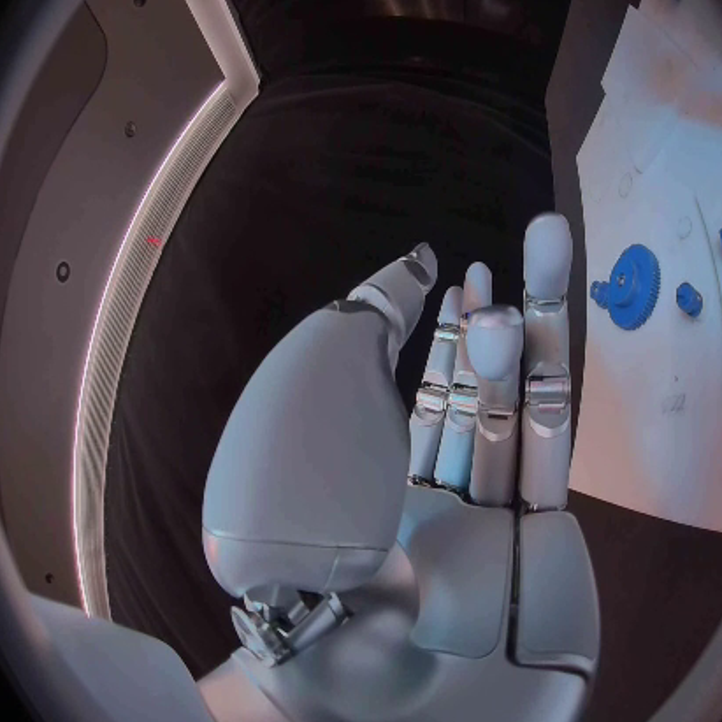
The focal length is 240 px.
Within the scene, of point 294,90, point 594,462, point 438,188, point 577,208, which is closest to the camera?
point 594,462

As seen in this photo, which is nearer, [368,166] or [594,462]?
[594,462]

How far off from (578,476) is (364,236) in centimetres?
74.4

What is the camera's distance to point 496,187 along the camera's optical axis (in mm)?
646

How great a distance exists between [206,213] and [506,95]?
1509 millimetres

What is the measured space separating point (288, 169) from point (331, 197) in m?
0.282

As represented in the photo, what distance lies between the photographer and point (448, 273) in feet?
2.142

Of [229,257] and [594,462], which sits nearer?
[594,462]

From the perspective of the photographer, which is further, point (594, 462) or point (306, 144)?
point (306, 144)

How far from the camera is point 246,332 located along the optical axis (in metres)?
0.802

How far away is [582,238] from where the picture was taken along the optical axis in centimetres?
20.6

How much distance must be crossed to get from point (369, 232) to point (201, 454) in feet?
2.914

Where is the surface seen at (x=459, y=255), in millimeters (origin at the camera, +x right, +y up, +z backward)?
(292, 254, -652)

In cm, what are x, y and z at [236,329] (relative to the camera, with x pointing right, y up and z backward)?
(-45.8, 8.8, -81.7)

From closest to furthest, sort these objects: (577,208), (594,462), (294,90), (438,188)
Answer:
(594,462), (577,208), (438,188), (294,90)

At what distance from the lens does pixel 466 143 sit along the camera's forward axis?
2.286ft

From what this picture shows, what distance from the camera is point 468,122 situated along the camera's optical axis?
70.7cm

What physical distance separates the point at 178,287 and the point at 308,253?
72.0 cm

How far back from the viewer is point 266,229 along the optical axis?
85.6 centimetres

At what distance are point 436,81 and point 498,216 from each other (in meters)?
0.696

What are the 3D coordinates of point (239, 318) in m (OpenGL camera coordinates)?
(-0.447, 0.119, -0.820)

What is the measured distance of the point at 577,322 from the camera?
0.208m

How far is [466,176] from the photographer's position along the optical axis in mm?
679
